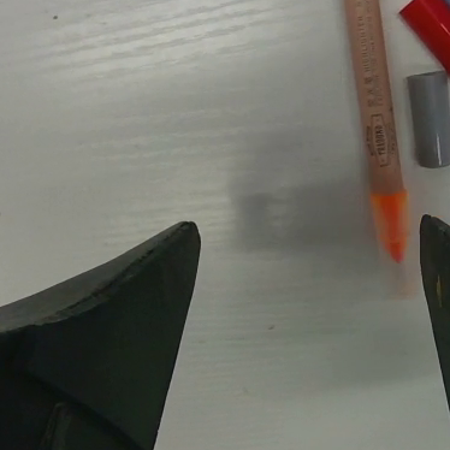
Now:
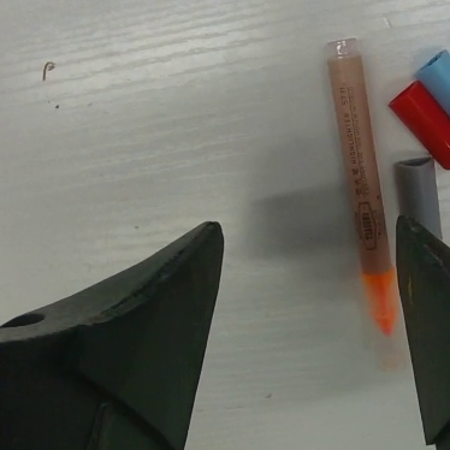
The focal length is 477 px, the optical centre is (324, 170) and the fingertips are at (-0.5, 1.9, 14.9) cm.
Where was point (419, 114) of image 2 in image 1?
[432, 20]
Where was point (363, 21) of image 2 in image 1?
out of view
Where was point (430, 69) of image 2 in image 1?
out of view
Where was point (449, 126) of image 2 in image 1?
out of view
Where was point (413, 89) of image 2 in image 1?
out of view
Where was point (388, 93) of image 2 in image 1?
[400, 1]
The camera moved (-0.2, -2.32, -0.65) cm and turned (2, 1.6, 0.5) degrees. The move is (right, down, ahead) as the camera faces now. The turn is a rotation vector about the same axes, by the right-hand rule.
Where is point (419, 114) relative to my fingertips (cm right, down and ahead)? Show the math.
Same point in image 1: (432, 20)
Lens distortion: small
With the camera's turn undone = (432, 20) rotated by (-2, -1.6, -0.5) degrees = (416, 38)
Disparity in y = 38 - 114 = -76 px
Pixels from centre = 38 - 170 = -132 px
Depth = (focal length * move down - pixels from centre * move ahead) / disparity = (477 * (-2.32) - (-132) * (-0.65)) / (-76) = (-1106.64 - 85.8) / (-76) = -1192.44 / (-76) = 15.7 cm
Right of the camera = (x - centre x) * depth / focal length = (419 - 324) * 15.7 / 477 = 3.1 cm
Down from the camera = (y - centre y) * depth / focal length = (114 - 170) * 15.7 / 477 = -1.8 cm
Offset = (right, down, depth) - fingertips = (3.1, -1.8, 15.7) - (-0.5, 1.9, 14.9) = (3.6, -3.7, 0.8) cm
Would closing now pinch that exact spot? no
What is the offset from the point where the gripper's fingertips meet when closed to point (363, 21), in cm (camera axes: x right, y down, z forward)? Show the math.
Same point in image 1: out of view, so can't triangulate
Estimated depth ≈ 15.6 cm
Right of the camera = (x - centre x) * depth / focal length = (363 - 324) * 15.6 / 477 = 1.3 cm
Down from the camera = (y - centre y) * depth / focal length = (21 - 170) * 15.6 / 477 = -4.9 cm
Offset = (right, down, depth) - fingertips = (1.3, -4.9, 15.6) - (-0.5, 1.9, 14.9) = (1.8, -6.8, 0.7) cm
Would closing now pinch that exact spot? no
